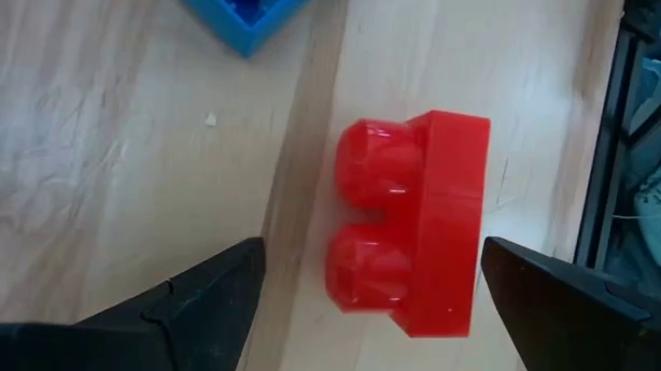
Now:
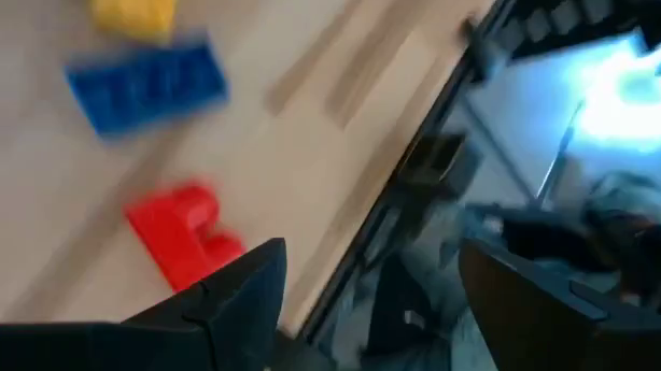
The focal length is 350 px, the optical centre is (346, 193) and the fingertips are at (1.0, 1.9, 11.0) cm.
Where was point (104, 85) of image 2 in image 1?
out of view
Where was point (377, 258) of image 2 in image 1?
[642, 123]
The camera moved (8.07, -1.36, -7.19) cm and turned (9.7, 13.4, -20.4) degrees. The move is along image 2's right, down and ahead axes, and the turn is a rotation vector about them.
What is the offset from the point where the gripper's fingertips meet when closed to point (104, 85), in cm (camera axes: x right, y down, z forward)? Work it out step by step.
Same point in image 1: out of view, so can't triangulate
Depth ≈ 15.5 cm
Right of the camera ≈ -10.9 cm
Down from the camera ≈ -4.9 cm
Offset = (right, down, depth) - fingertips = (-10.9, -4.9, 15.5) - (1.0, 1.9, 11.0) = (-11.9, -6.8, 4.5) cm
Would the fingertips close on that exact spot? no
